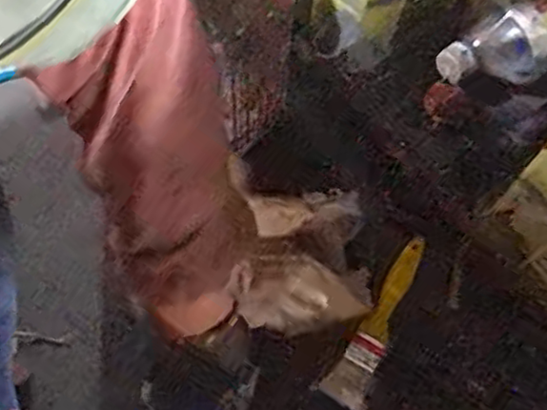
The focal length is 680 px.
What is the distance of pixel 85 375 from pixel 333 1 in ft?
1.297

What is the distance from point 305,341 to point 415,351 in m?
0.100

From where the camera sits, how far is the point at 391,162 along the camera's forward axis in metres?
0.625

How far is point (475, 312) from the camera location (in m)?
0.610

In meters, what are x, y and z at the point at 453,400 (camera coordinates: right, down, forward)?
(0.157, 0.171, 0.615)

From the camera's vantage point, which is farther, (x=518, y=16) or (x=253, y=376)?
(x=253, y=376)

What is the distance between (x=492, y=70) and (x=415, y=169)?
11.6cm

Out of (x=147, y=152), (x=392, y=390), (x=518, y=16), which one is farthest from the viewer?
(x=392, y=390)

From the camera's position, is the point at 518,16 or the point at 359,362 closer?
the point at 518,16

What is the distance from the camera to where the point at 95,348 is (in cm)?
62.4

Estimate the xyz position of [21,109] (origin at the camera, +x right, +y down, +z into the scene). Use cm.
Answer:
(-27.7, -10.5, 73.3)

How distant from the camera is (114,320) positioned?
24.96 inches

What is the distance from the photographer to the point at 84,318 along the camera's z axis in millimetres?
628

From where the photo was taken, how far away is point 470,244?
604 millimetres

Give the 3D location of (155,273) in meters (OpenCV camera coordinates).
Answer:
(-0.070, 0.040, 0.404)

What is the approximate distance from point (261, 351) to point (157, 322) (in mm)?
101

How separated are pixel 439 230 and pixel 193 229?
0.293 m

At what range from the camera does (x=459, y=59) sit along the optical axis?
1.943 ft

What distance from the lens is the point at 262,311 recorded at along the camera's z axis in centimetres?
55.2

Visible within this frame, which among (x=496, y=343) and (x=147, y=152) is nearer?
(x=147, y=152)

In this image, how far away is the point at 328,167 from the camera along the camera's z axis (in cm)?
64.6

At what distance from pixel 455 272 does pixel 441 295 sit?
0.026m

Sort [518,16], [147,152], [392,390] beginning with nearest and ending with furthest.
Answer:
[147,152] < [518,16] < [392,390]
